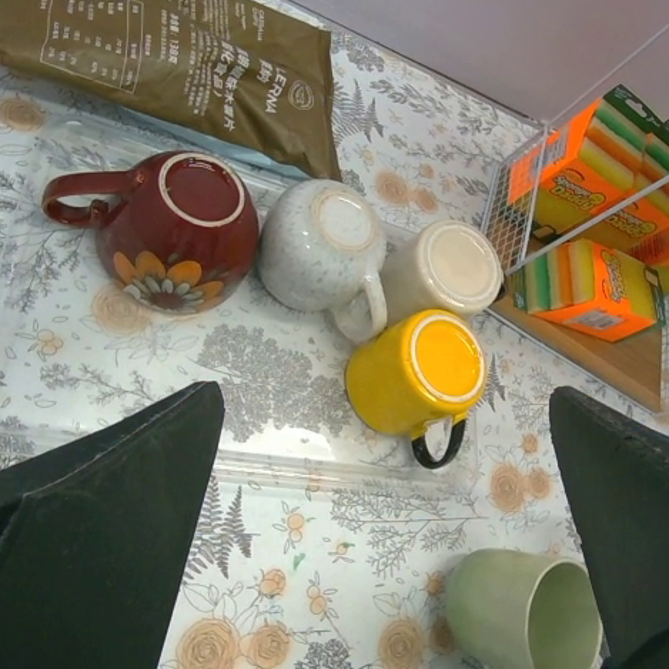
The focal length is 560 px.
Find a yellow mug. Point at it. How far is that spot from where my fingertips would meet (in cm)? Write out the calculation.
Where the fingertips would meet: pixel (384, 399), depth ≈ 14.9 cm
Yellow mug: pixel (415, 370), depth ≈ 40.4 cm
Forward = object depth - fingertip depth = 40.4 - 14.9 = 25.5 cm
Right of the fingertips ≈ 2.0 cm
Down from the fingertips ≈ 1.0 cm
Straight-line distance = √(forward² + right² + down²) = √(25.5² + 2.0² + 1.0²) = 25.6 cm
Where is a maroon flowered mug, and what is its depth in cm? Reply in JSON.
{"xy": [180, 227], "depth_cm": 35.3}
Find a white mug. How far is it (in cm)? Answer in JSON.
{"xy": [318, 244], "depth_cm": 39.7}
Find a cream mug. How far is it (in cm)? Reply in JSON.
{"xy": [444, 267], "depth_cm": 44.8}
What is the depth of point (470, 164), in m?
0.643
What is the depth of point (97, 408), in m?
0.368
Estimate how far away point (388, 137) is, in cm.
58.9
